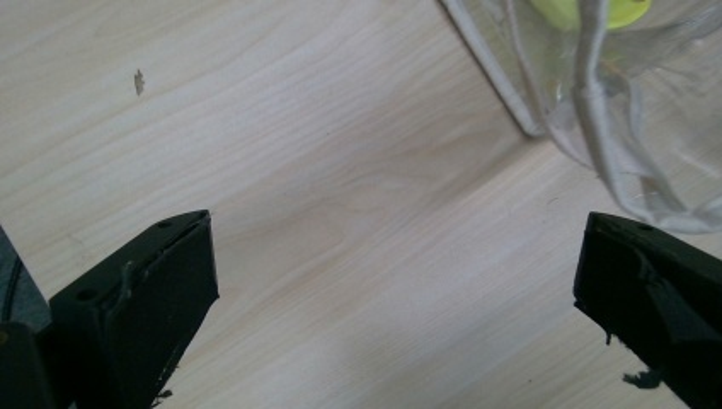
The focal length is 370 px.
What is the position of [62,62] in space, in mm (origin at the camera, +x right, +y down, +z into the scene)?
(-187, -89, 230)

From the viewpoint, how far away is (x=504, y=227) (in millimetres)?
250

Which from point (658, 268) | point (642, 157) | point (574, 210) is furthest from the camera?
point (574, 210)

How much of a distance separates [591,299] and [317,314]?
0.18 meters

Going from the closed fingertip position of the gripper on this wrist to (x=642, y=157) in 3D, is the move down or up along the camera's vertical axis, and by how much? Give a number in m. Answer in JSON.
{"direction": "up", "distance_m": 0.029}

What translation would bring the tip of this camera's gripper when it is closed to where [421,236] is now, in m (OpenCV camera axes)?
(0.030, 0.013, 0.131)

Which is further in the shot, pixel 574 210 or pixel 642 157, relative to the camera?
pixel 574 210

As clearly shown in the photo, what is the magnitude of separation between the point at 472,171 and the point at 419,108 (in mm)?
55

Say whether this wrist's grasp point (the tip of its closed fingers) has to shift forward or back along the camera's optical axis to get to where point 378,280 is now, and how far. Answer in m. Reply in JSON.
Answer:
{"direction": "forward", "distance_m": 0.128}

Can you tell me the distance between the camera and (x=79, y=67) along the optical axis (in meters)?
0.23

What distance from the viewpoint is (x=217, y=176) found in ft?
0.77

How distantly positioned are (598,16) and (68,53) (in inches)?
11.18

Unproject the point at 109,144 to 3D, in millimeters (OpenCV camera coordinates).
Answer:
(-158, -38, 230)

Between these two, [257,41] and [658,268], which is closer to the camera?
[658,268]

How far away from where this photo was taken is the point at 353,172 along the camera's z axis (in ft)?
0.80

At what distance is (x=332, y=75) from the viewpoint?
245 millimetres

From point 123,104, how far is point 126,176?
46 millimetres

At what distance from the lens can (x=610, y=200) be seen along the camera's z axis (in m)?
0.26

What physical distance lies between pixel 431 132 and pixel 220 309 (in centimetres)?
17.8

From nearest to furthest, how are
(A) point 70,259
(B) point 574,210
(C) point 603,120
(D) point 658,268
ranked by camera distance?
(D) point 658,268 → (C) point 603,120 → (A) point 70,259 → (B) point 574,210

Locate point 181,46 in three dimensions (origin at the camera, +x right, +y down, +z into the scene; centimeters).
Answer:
(-11.6, -10.2, 23.7)

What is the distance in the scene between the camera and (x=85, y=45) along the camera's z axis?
0.23 m

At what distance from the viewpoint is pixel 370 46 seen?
0.25 m

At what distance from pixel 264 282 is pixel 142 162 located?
0.353 ft

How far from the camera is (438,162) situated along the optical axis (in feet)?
0.81

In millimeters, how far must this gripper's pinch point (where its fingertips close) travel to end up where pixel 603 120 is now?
79

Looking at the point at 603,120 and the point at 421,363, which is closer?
the point at 603,120
